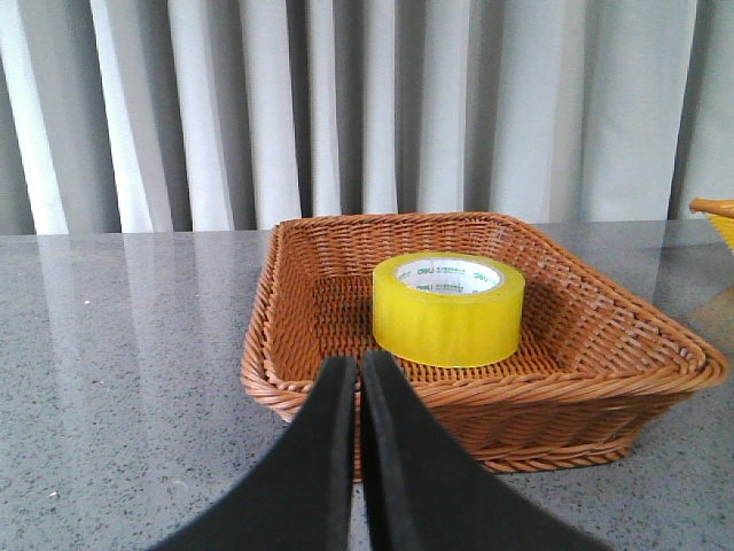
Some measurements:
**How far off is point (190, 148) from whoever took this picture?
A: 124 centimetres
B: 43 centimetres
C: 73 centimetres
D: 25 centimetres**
C: 73 centimetres

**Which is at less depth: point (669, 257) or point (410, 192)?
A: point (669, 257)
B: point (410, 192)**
A: point (669, 257)

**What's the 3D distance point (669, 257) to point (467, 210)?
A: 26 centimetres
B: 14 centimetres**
A: 26 centimetres

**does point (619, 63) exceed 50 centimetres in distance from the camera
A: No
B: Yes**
B: Yes

